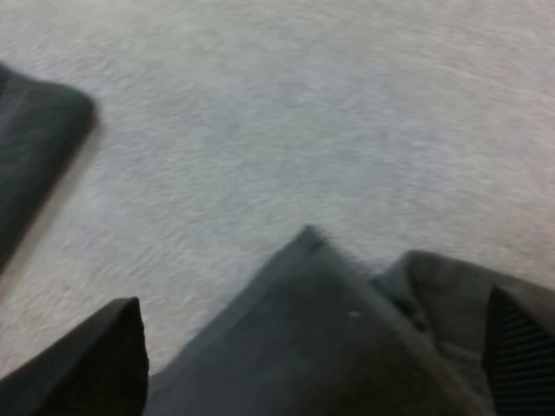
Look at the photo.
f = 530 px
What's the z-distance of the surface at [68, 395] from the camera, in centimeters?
7.6
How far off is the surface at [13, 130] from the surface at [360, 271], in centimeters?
23.6
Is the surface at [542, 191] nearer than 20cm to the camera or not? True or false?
false
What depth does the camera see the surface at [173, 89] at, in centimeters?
37.2
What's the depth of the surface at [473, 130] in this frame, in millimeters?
313
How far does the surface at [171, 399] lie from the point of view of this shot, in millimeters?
294
